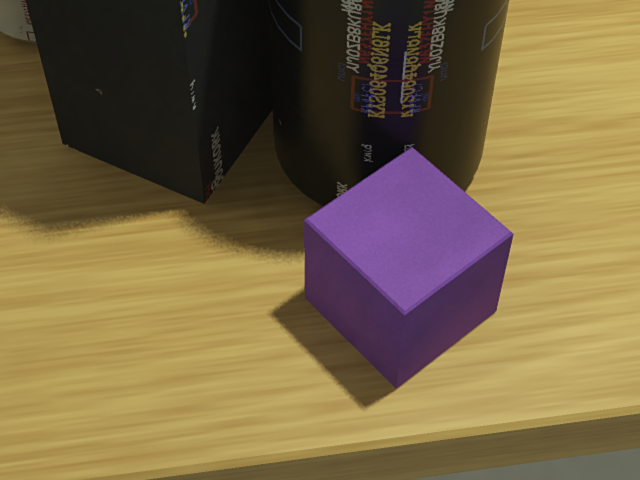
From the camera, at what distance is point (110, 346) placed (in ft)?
1.301

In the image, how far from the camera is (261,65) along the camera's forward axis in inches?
16.89

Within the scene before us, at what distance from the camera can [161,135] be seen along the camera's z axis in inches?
16.14

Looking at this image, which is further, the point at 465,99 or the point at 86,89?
the point at 86,89

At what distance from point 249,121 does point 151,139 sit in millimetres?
41

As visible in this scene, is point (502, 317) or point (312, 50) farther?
point (502, 317)

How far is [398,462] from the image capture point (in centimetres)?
38.8

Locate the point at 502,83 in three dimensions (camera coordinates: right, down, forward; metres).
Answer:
(0.070, -0.060, 0.466)

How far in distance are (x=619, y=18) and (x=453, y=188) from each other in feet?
0.499

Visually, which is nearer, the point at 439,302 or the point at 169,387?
the point at 439,302

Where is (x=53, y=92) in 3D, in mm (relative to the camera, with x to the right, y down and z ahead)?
(-92, -51, 422)

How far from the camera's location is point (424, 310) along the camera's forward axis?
360 millimetres

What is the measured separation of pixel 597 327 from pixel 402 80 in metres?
0.108

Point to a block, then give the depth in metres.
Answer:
[404, 265], 0.361 metres

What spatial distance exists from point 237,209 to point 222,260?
22 millimetres

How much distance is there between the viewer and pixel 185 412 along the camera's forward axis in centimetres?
38.3

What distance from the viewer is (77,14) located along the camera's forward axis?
0.381 metres

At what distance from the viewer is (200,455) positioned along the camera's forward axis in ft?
1.227
